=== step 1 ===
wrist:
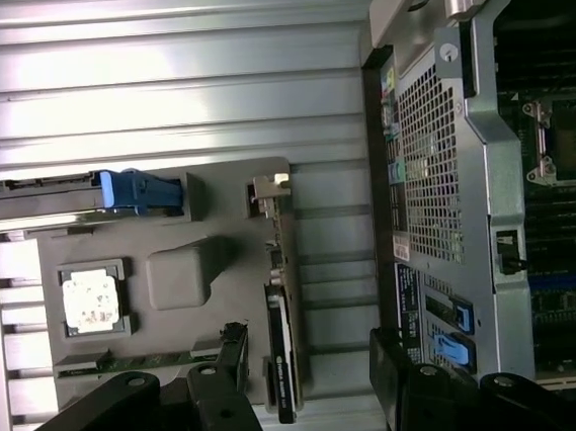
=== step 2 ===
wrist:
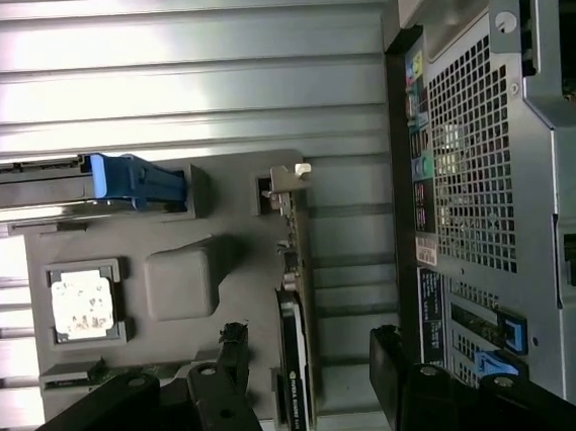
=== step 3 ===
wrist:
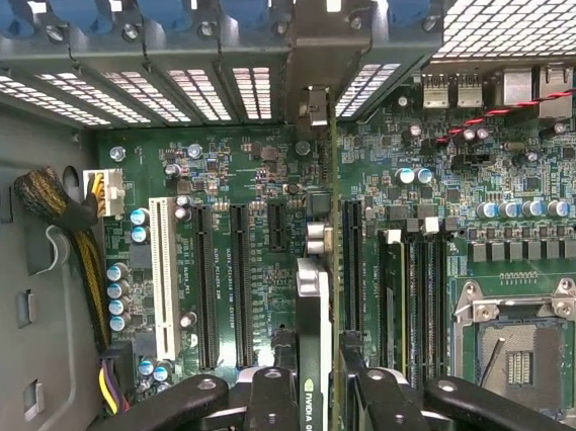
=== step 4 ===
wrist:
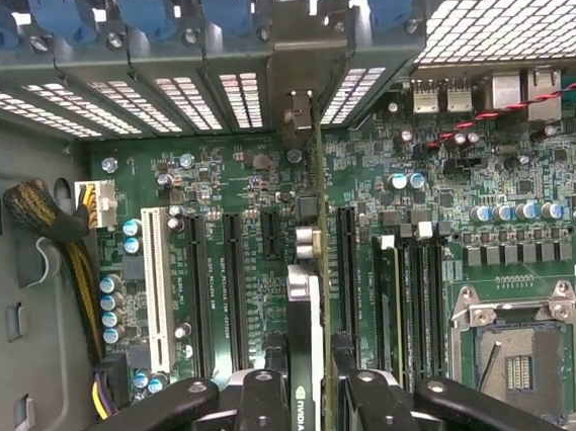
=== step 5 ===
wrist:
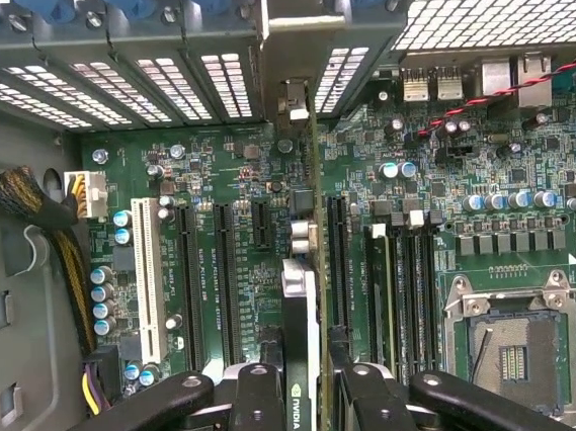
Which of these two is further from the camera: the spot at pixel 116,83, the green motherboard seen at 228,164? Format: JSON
{"value": "green motherboard seen at 228,164"}
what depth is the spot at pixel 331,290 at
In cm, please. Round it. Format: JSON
{"value_cm": 22}
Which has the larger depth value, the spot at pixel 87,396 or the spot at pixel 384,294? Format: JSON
{"value": "spot at pixel 384,294"}
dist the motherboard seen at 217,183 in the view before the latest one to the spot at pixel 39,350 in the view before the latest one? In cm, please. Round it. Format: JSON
{"value_cm": 11}
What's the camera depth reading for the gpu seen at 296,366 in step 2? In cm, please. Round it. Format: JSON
{"value_cm": 24}
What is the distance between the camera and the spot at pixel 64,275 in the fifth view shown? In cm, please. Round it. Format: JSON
{"value_cm": 20}
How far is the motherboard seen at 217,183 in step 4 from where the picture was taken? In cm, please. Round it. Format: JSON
{"value_cm": 22}
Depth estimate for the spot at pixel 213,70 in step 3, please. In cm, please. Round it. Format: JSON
{"value_cm": 12}
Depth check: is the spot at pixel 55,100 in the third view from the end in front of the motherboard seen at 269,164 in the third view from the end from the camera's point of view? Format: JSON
{"value": true}
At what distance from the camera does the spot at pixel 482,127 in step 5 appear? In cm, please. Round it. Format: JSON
{"value_cm": 22}
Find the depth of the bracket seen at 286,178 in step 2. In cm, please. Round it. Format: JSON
{"value_cm": 19}
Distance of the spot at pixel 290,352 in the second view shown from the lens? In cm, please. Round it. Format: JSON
{"value_cm": 23}
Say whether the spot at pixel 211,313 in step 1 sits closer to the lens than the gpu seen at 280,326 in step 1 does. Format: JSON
{"value": false}
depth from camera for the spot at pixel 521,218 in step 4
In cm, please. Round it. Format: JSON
{"value_cm": 22}
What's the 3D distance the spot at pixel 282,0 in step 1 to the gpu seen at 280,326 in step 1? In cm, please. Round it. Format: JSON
{"value_cm": 27}
